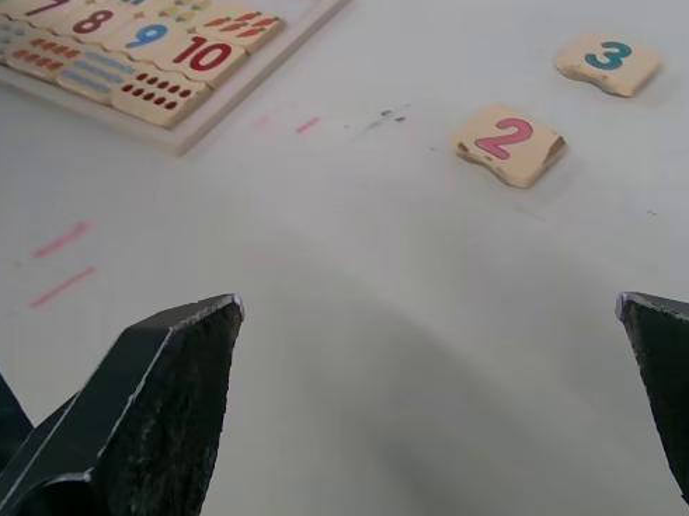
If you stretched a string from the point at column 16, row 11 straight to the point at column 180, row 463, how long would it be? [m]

approx 0.320m

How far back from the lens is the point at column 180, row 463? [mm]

Close to 72mm.

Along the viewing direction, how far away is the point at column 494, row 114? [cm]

It's about 21.2cm away.

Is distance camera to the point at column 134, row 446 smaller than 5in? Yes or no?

yes

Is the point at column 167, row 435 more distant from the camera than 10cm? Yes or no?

no

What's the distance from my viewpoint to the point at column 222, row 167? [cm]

About 21.6cm from the camera.

